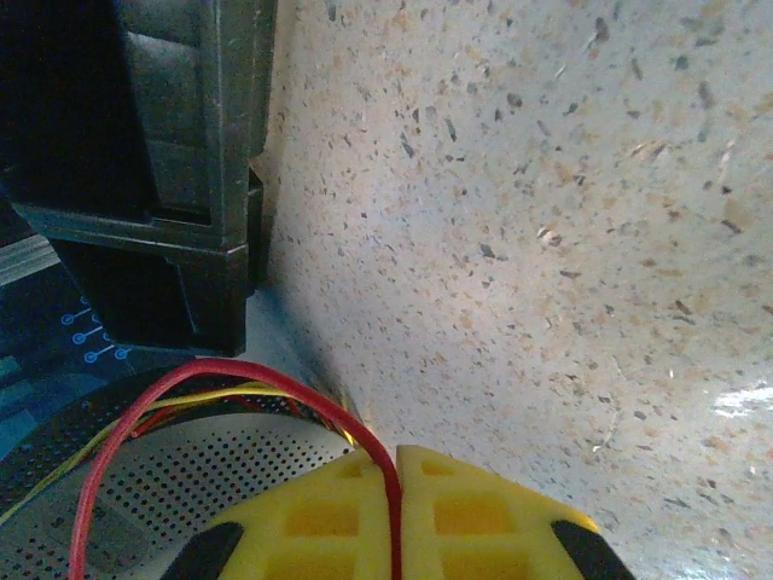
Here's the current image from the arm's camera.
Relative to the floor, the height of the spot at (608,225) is 0 inches.
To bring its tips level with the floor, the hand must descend 2 inches.
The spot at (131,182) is 2 inches above the floor.
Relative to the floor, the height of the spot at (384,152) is 0 inches.
